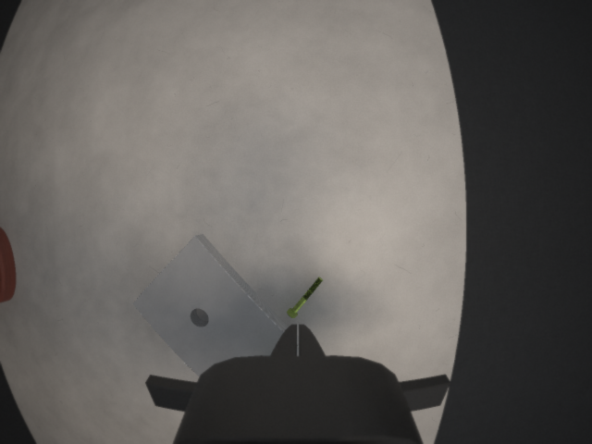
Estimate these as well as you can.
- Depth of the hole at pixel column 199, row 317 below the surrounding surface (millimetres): 11
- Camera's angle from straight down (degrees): 3
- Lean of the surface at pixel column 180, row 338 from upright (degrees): 90
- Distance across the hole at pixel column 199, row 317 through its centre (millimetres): 13
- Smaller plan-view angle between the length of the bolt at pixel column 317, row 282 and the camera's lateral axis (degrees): 52
